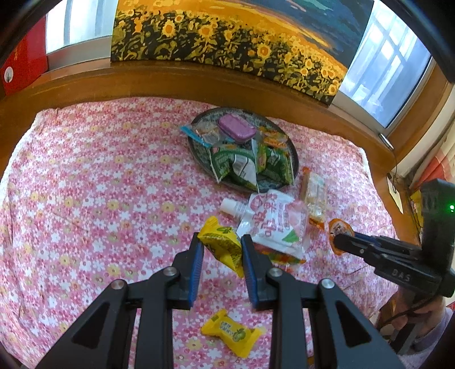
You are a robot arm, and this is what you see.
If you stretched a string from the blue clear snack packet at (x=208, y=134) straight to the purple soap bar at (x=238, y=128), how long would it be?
The Euclidean distance from the blue clear snack packet at (x=208, y=134) to the purple soap bar at (x=238, y=128) measures 0.053 meters.

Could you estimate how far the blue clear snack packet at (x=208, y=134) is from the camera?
Measured from the camera, the blue clear snack packet at (x=208, y=134) is 0.232 meters away.

